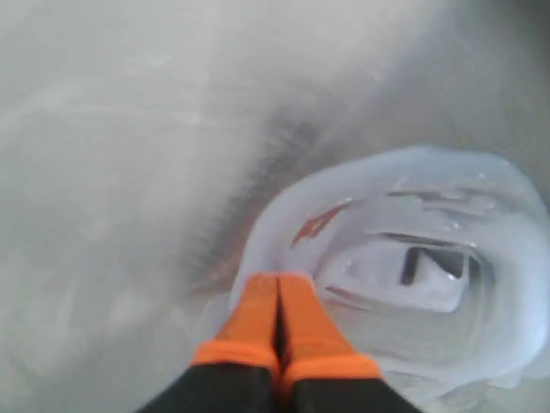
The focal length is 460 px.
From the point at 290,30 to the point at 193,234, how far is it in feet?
0.161

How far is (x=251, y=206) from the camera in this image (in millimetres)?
104

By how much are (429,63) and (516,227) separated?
0.151 feet

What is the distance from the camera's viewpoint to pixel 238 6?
0.299 feet

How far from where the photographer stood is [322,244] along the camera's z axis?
0.116 metres

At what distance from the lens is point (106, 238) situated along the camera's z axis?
0.107 m

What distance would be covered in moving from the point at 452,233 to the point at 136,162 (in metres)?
0.076

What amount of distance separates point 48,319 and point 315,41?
8.9 centimetres

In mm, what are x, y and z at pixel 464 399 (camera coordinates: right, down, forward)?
(48, 49, 121)

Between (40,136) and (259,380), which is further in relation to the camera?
(40,136)

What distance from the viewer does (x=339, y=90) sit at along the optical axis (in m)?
0.096

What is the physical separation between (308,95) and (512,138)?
0.144ft

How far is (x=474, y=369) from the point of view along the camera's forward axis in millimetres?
119

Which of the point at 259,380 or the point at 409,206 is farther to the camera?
the point at 409,206

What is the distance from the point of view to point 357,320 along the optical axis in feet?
0.395

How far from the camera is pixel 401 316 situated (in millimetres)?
120

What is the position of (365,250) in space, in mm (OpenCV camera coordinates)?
(23, 11, 117)

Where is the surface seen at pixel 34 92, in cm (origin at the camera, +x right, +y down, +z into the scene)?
(-5.1, -2.4, 9.8)

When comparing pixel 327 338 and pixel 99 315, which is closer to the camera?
pixel 327 338

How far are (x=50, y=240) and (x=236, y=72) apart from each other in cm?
5.8

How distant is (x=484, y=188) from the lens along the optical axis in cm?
10.9
